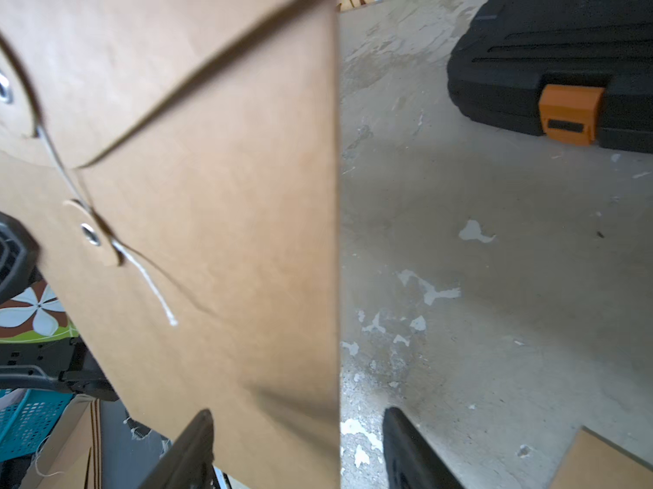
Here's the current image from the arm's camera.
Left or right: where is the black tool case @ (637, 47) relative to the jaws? Right
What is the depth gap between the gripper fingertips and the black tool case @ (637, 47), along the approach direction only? 176 millimeters
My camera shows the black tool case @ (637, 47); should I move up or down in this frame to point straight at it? Up
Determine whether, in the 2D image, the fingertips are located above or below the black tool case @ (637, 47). Below
